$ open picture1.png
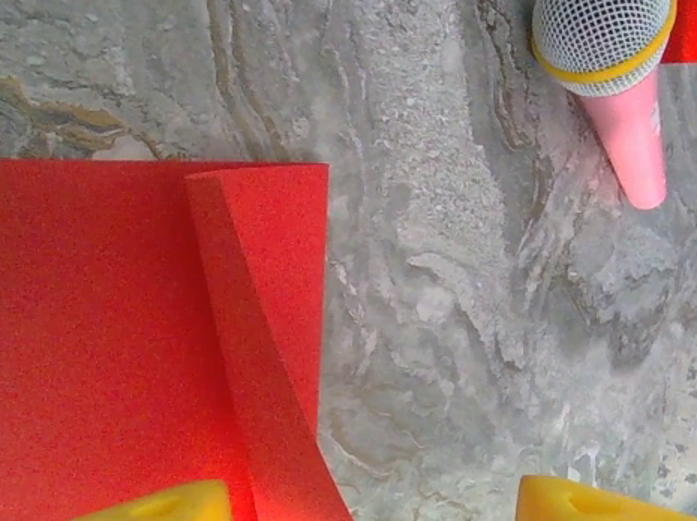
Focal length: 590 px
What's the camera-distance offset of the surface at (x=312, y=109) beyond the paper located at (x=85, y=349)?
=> 38 mm
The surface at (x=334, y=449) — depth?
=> 207 mm
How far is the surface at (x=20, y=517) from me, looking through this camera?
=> 131 mm
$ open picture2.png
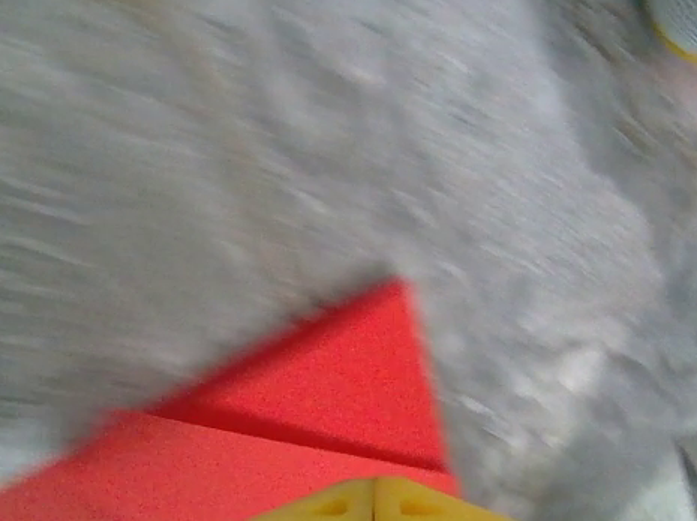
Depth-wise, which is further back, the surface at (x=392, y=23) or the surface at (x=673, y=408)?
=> The surface at (x=673, y=408)
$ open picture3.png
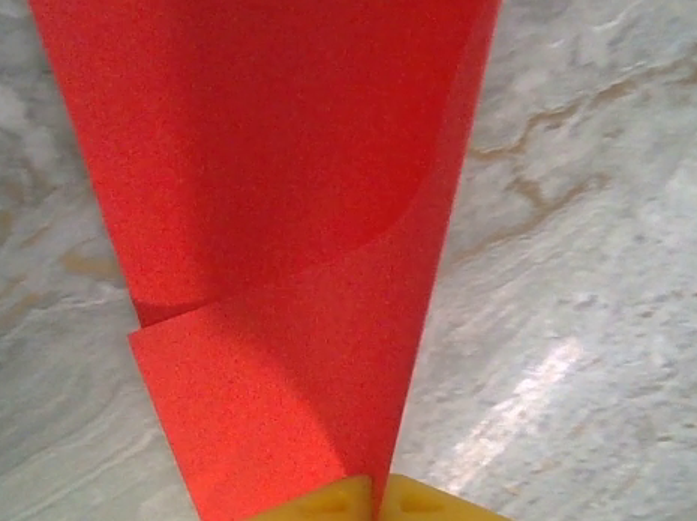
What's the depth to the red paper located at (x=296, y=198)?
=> 107 mm
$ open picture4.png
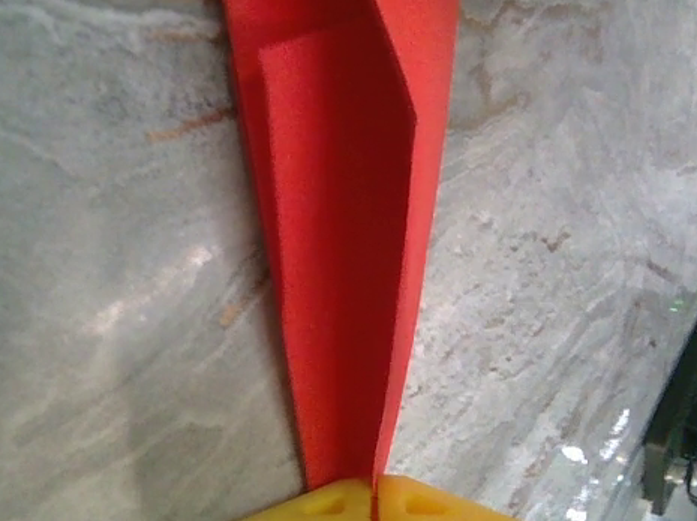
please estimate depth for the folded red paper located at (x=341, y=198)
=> 72 mm
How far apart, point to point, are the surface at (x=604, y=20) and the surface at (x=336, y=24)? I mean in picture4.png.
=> 100 mm
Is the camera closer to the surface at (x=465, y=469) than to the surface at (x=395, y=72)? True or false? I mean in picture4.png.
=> False
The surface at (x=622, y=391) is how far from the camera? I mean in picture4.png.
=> 220 mm
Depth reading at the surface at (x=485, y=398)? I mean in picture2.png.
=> 173 mm
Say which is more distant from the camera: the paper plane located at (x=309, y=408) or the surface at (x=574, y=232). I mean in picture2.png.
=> The surface at (x=574, y=232)
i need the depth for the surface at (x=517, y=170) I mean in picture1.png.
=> 259 mm
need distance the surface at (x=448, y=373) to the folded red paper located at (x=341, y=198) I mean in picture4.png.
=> 54 mm
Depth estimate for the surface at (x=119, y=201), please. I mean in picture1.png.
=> 134 mm
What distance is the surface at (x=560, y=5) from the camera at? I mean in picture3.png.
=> 125 mm
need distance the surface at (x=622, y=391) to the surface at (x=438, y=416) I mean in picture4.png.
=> 139 mm
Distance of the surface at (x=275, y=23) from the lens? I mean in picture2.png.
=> 116 mm
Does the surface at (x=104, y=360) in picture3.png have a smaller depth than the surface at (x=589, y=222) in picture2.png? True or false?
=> True
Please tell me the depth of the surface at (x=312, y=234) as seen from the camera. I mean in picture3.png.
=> 108 mm
